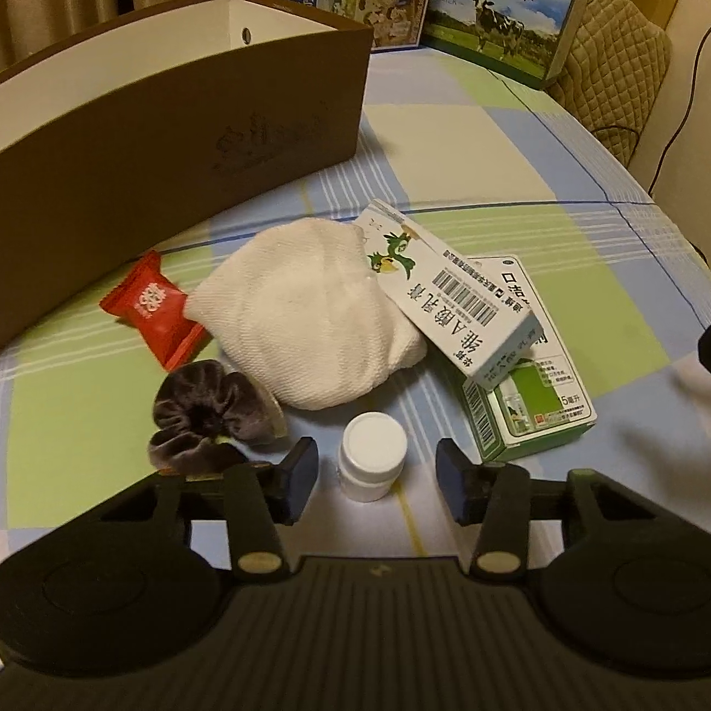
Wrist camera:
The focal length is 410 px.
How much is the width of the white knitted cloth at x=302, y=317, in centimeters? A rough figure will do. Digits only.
8
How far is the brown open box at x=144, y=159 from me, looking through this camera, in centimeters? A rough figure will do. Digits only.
19
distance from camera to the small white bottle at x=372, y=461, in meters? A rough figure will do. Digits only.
0.14
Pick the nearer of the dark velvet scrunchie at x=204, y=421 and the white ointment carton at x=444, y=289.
dark velvet scrunchie
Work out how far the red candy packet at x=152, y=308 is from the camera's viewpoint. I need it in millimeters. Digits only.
196
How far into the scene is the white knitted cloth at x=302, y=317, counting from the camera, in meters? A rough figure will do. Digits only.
0.17
